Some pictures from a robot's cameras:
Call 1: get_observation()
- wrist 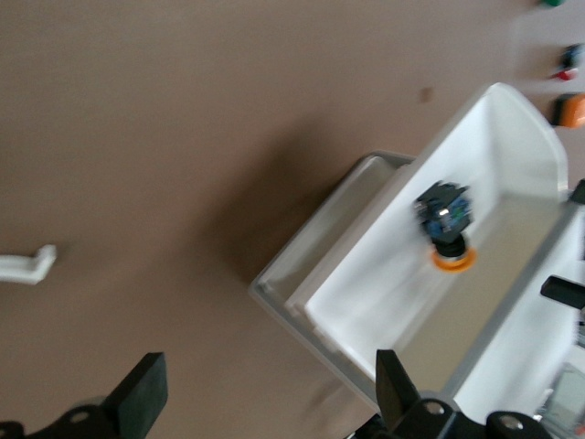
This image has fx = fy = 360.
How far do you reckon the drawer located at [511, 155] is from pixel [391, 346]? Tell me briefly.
Roughly 0.235 m in a straight line.
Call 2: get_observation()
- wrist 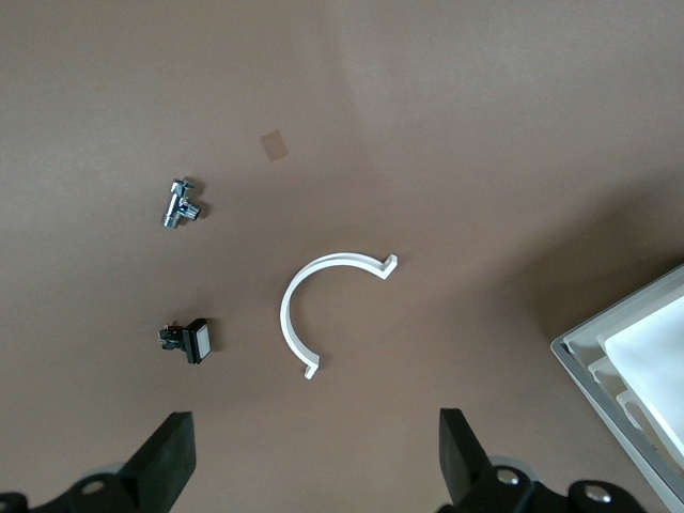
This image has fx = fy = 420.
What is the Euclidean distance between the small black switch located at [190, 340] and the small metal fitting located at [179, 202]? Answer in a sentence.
It's about 0.170 m.
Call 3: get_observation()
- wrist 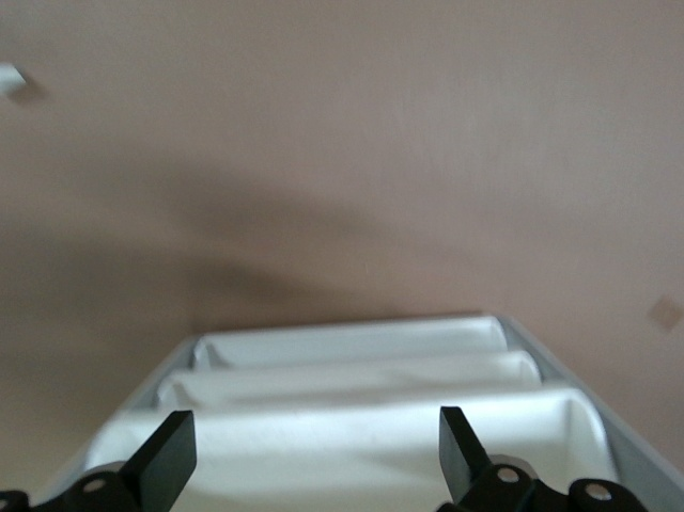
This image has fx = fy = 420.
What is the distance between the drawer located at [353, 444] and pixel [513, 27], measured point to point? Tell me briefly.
~0.305 m
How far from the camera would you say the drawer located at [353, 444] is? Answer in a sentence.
That's 0.216 m.
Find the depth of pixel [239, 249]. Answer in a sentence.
I'd say 0.344 m.
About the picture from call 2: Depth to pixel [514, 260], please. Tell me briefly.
Close to 0.504 m.
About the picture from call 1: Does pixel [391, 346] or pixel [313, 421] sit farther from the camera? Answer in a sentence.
Pixel [313, 421] is farther.
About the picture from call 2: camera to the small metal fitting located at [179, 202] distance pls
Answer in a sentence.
The camera is 0.478 m from the small metal fitting located at [179, 202].
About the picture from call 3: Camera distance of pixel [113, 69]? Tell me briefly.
Looks like 0.308 m.
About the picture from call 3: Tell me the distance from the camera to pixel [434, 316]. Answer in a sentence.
I'd estimate 0.359 m.
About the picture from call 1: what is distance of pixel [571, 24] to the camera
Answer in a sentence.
The depth is 0.820 m.
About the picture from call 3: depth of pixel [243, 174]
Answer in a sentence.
It's about 0.329 m away.
